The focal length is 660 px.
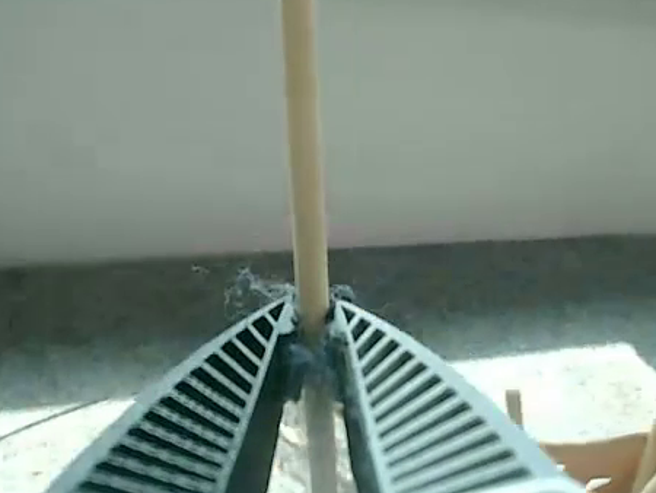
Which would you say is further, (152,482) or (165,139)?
(165,139)

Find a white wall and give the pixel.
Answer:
(330, 83)

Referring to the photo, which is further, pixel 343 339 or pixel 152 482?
pixel 343 339

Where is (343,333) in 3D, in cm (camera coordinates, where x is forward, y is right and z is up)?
(12.2, 0.3, -1.6)

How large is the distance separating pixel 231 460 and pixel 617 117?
537mm

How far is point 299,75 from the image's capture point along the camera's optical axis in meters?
0.116

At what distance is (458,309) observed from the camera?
21.25 inches

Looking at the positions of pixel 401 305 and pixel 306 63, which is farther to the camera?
pixel 401 305

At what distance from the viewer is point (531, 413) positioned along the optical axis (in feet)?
1.535

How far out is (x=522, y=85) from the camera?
0.498 m

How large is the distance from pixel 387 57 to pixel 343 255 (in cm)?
18.1

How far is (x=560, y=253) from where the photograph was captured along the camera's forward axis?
24.77 inches

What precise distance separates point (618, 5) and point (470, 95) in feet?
0.395

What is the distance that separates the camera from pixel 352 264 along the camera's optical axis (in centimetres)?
55.9

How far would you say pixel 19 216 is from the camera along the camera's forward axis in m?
0.461

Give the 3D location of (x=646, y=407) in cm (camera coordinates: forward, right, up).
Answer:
(49.2, 23.5, -11.8)

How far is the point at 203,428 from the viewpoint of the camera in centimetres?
9.8

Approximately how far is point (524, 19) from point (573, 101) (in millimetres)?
97
